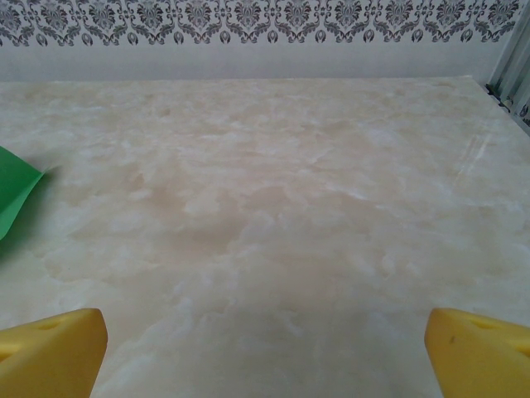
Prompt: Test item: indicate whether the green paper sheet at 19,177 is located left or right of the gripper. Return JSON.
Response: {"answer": "left"}

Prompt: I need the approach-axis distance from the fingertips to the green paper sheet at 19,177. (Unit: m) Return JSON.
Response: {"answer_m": 0.181}

